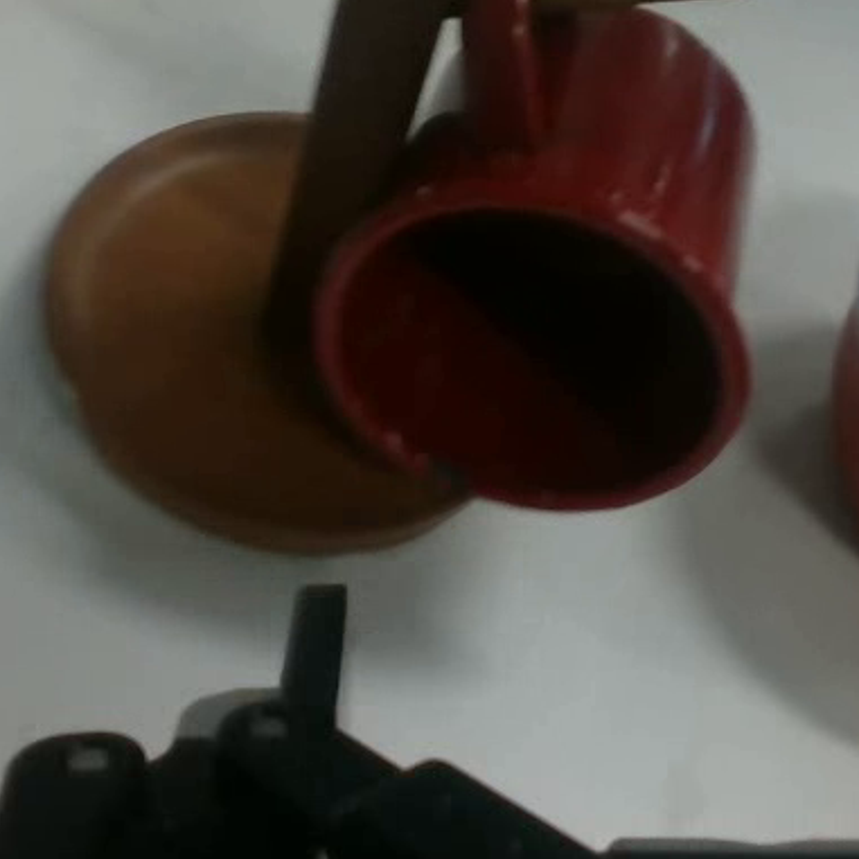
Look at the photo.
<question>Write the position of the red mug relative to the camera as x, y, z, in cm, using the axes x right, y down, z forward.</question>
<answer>3.1, -1.3, 37.2</answer>
